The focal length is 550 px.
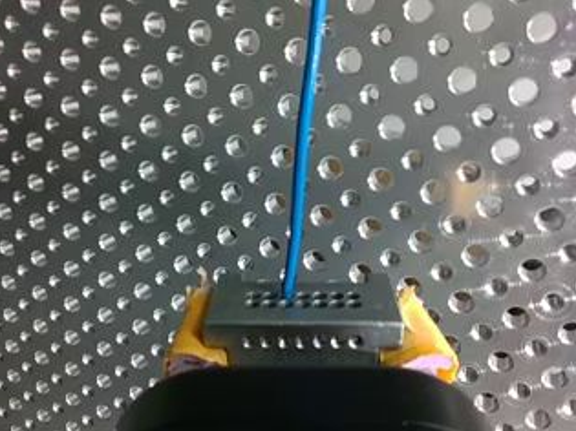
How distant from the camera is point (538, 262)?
0.652 feet

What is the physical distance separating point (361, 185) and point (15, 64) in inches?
6.40

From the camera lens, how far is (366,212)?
214 millimetres

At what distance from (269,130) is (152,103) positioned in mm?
52

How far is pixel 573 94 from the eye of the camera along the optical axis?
17.9 centimetres

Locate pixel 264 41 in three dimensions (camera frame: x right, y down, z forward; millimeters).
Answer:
(-9, -65, 208)

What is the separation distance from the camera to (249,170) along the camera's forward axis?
225 mm

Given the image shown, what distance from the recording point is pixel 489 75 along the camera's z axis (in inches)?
7.31

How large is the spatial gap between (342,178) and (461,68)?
0.06 metres

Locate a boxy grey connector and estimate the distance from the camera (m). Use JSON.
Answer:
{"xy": [304, 305], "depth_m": 0.114}

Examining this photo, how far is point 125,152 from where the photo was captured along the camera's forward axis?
243mm

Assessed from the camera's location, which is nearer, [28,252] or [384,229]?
[384,229]

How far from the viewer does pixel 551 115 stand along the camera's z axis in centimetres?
18.3

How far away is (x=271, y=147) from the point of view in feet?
0.72

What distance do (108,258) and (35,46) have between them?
99mm

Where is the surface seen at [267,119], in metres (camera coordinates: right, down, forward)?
(-0.008, -0.037, 0.216)

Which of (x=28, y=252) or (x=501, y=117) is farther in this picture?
(x=28, y=252)

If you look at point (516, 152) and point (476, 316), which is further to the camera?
point (476, 316)
